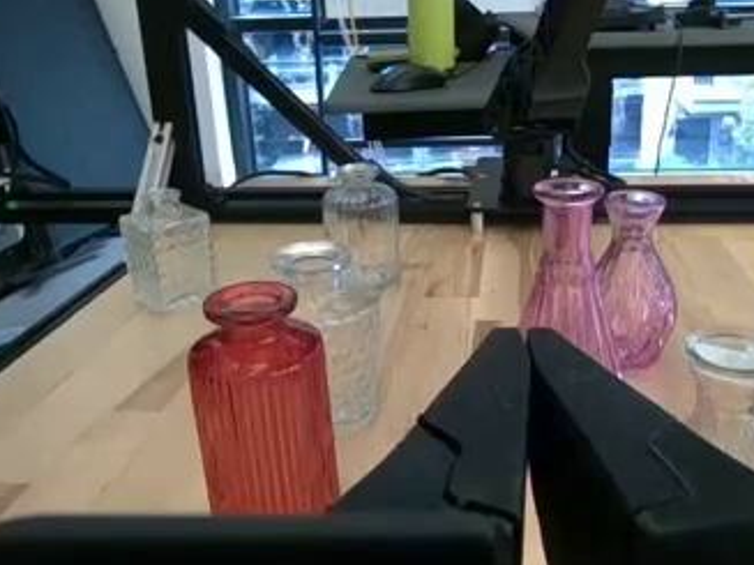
### Estimate the distance between the camera and the ribbed pink vase seen at column 563, row 307. Use centimetres. Number only.
38.5

### How much reach is still needed along the approach axis to get level with the red vase seen at column 254, row 363 in centimetres? Number only.
14.3

### Which way is the ribbed pink vase seen at column 563, row 307 from the fingertips, left or right, and how far in centimetres?
4.2 right

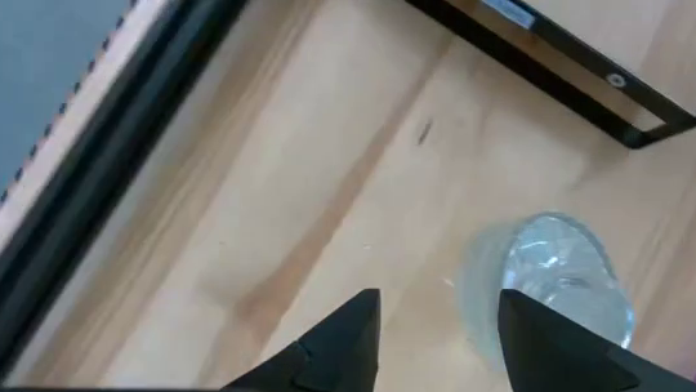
### Estimate the distance between the camera and the wooden board seen at column 360, row 142. Use centimetres. Number only.
20.4

### Which way is the wooden board seen at column 360, row 142 from the fingertips, left or right, and how far in centimetres?
3.4 left

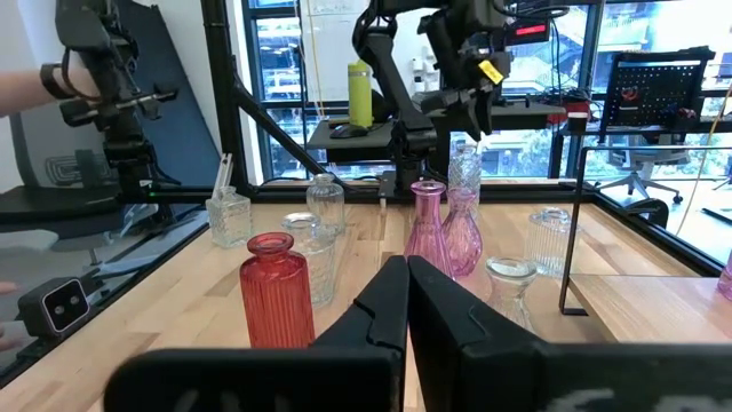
### Estimate the distance between the camera and the ribbed pink vase seen at column 426, row 245. Use centimetres. Number only.
38.4

### Which way is the ribbed pink vase seen at column 426, row 245 from the fingertips, left or right, and how far in centimetres?
4.2 right

